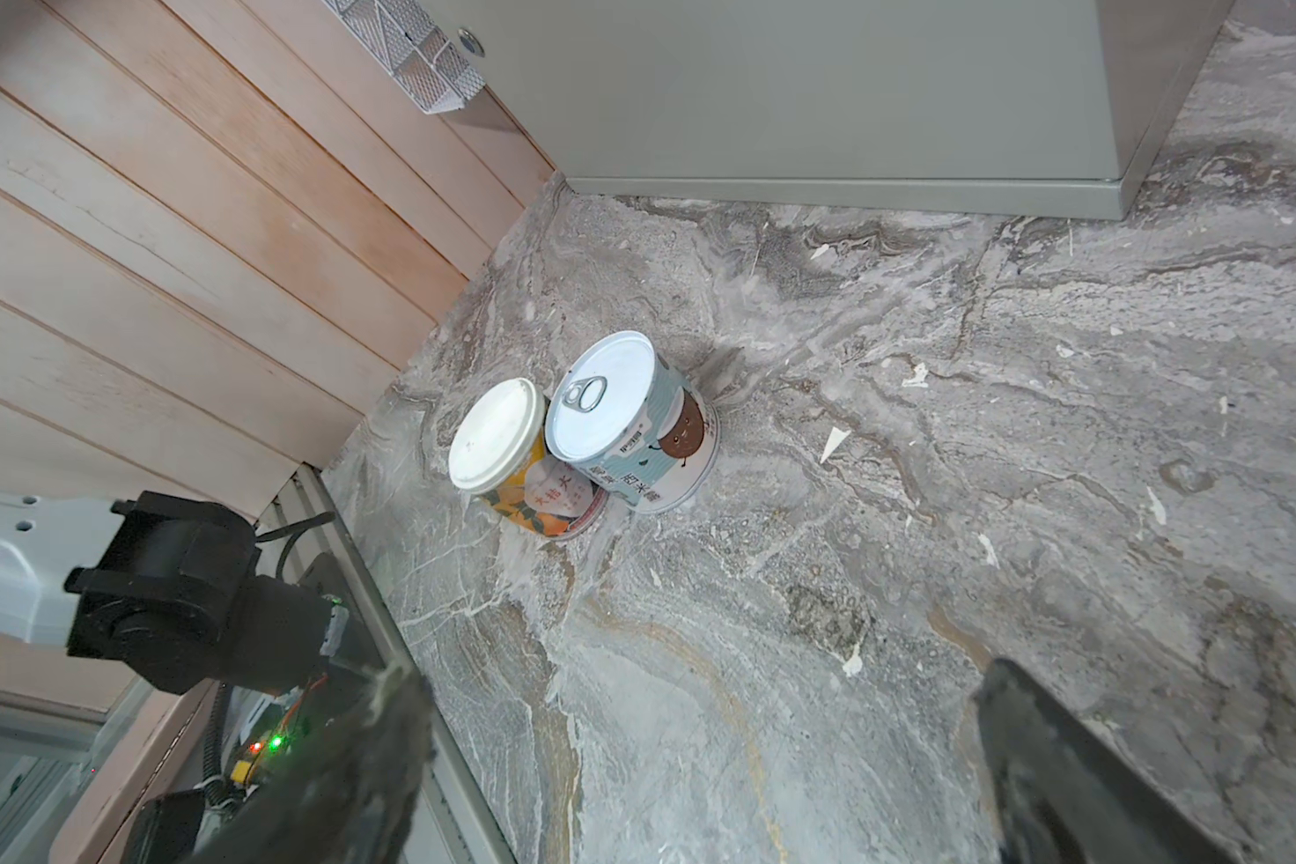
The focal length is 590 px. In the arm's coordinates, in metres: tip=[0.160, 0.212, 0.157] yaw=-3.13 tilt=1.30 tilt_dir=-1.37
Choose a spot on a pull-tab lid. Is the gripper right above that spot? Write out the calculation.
Pull-tab lid: at (601, 392)
Going straight down, the gripper lands at: (962, 827)
Offset right in the picture ≈ -0.114 m
Offset up in the picture ≈ 0.179 m
Picture right, in the arm's axes = (cos(yaw), sin(yaw)) = (cos(-3.13), sin(-3.13)) = (-1.000, -0.012)
Picture up, in the arm's axes = (-sin(yaw), cos(yaw)) = (0.012, -1.000)
Move = offset right × picture right + offset up × picture up = -0.114 × (-1.000, -0.012) + 0.179 × (0.012, -1.000) = (0.116, -0.178) m
Goal = tip + move = (0.160, 0.212) + (0.116, -0.178) = (0.276, 0.034) m
Distance to move = √(0.116² + (-0.178)²) = 0.212 m
Lined up (within 0.02 m)? 0.212 ≥ 0.02, so no
